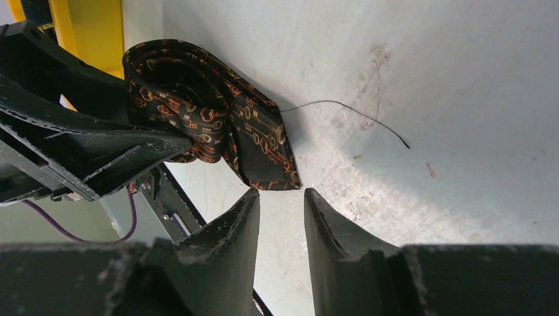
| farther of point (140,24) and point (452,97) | point (140,24) |
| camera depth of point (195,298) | 5.3 centimetres |
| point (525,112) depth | 9.8 centimetres |
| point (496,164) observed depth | 11.0 centimetres |
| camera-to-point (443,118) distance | 11.7 centimetres |
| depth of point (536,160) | 10.1 centimetres |
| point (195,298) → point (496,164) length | 11.7 centimetres |
